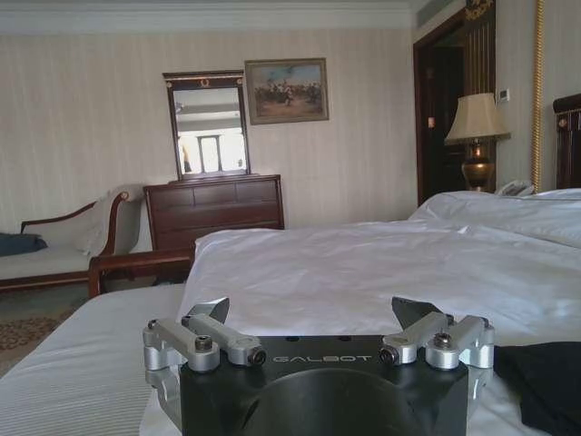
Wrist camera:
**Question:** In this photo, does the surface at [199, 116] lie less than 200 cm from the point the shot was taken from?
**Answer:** no

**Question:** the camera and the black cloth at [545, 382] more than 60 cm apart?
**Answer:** no

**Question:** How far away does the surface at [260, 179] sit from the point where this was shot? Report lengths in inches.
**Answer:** approximately 123.8 in

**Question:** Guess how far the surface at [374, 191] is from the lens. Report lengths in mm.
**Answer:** approximately 3838 mm

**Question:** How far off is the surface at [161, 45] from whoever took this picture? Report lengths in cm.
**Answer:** approximately 328.7 cm

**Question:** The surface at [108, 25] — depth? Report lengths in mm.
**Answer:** approximately 3183 mm

